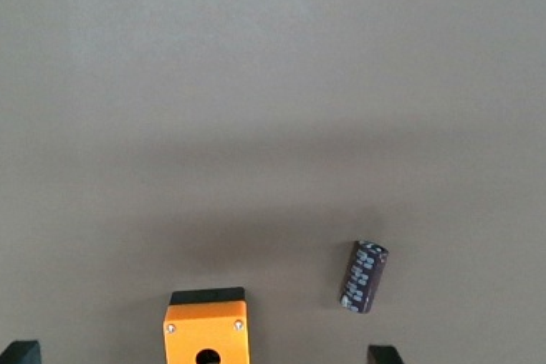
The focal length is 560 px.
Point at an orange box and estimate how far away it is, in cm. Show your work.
Pixel: (207, 346)
Opposite edges: (165, 348), (250, 343)
Size in the image = √((250 - 165)² + (348 - 343)²) = 85 px
True size ≈ 7.3 cm
Depth = focal length · true size / size in the image = 560 · 7.3 / 85 = 48.1 cm
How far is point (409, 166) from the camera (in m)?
0.518
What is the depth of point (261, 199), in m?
0.521
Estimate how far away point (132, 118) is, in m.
0.504
